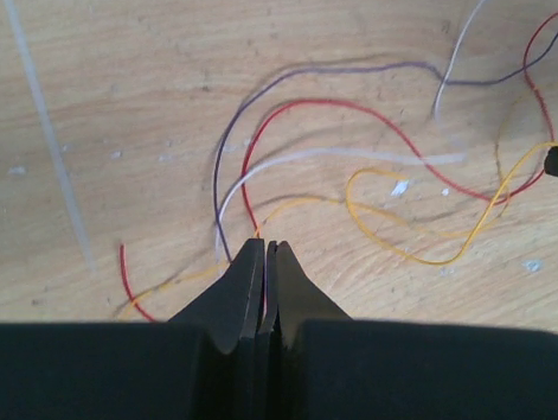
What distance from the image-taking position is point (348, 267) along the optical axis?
296 millimetres

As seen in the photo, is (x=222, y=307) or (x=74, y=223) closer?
(x=222, y=307)

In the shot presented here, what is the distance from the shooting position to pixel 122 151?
0.26 m

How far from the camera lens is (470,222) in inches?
12.90

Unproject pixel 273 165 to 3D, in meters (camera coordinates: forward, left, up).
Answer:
(0.289, 0.004, 0.028)

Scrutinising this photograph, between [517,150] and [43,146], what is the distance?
32.3cm

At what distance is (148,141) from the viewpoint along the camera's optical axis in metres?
0.27

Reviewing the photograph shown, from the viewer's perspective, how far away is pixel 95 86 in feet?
0.86

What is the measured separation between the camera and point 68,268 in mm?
247

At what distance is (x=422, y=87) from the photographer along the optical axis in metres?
0.33

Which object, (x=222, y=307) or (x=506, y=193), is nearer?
(x=222, y=307)

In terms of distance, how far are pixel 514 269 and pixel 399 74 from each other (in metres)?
0.16

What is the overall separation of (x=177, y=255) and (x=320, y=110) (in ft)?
0.43

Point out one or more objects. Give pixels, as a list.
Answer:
- zip tie (38, 103)

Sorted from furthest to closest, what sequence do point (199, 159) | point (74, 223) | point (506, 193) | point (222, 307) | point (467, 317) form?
point (506, 193) → point (467, 317) → point (199, 159) → point (74, 223) → point (222, 307)

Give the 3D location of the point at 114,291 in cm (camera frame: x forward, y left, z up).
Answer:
(25.2, 9.1, -4.5)

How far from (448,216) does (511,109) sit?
10.3 centimetres

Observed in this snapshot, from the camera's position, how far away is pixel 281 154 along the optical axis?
292mm
